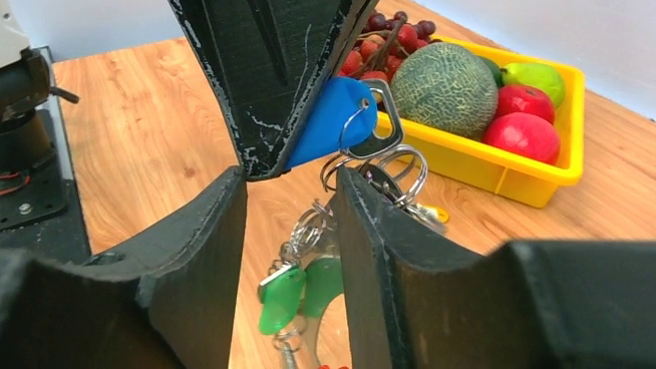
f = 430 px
The melon doesn't move, so does the blue tag have to travel farther from the camera or closer to the camera to get to it?
Answer: farther
Would a person carrying the blue tag over to the yellow basket at x=517, y=177 have to move it toward the right or the left side of the photo?
Answer: right
Is the blue tag a place that the yellow basket at x=517, y=177 reaches by moving closer to the camera or farther from the camera?
Answer: closer
Relative to the photo, should the yellow basket at x=517, y=177 be pushed down or up so it arrives at the melon?
Answer: up
The yellow basket at x=517, y=177 won't move. To reach it, does the blue tag go up or down in the image?
Answer: down
Which way should the gripper move sideways to get away from the melon, left or right?
Answer: left
